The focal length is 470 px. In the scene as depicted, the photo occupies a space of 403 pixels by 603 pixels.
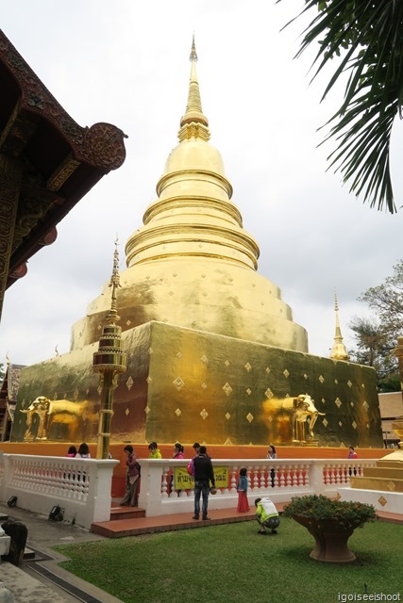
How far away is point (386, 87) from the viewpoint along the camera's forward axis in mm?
3186

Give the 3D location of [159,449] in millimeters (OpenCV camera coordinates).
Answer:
(-880, 3149, 10023)

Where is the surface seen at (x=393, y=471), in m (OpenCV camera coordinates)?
(3.62, 3.22, 8.94)

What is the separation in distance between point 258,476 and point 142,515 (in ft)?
9.33

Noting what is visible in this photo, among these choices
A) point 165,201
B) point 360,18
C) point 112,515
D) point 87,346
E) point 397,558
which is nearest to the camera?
point 360,18

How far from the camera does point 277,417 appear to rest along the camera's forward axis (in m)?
12.8

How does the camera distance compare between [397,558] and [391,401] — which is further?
[391,401]

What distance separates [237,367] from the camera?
1253cm

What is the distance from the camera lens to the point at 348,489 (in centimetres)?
913

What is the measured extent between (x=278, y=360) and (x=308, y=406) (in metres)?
1.53

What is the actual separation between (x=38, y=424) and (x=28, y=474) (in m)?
5.06

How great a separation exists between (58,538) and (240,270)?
1060cm

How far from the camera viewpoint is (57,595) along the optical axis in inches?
137

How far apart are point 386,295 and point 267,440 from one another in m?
18.4

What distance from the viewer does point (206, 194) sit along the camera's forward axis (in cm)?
1861

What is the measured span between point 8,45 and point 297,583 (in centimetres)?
540

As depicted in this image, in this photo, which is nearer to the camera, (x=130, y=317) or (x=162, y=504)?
(x=162, y=504)

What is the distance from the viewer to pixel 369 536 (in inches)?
262

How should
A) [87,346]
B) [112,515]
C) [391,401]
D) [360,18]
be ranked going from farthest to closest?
[391,401]
[87,346]
[112,515]
[360,18]

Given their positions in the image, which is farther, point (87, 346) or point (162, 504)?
point (87, 346)

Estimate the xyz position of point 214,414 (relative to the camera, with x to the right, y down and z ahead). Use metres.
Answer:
(0.33, 2.78, 11.66)

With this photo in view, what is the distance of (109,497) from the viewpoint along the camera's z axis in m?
7.34

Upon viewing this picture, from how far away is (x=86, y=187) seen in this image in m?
4.82
